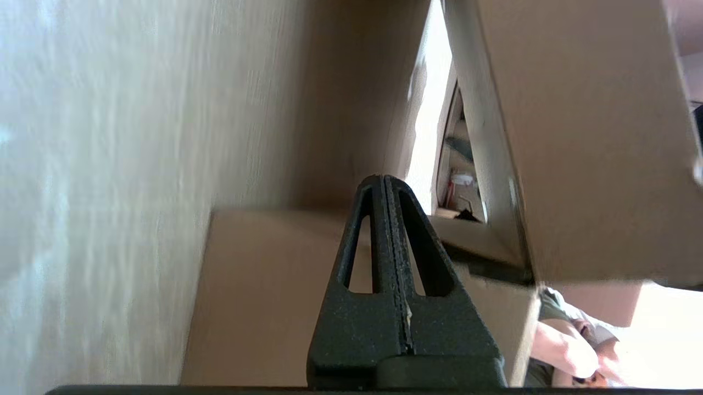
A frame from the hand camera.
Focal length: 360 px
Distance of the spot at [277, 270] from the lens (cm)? about 16.7 centimeters
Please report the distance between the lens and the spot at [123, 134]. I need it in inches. about 4.9 inches
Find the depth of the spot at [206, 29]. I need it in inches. about 5.9 inches
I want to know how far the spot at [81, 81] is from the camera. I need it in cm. about 10.7 centimeters
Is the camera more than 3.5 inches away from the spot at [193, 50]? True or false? true
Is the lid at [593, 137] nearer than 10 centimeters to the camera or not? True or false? false
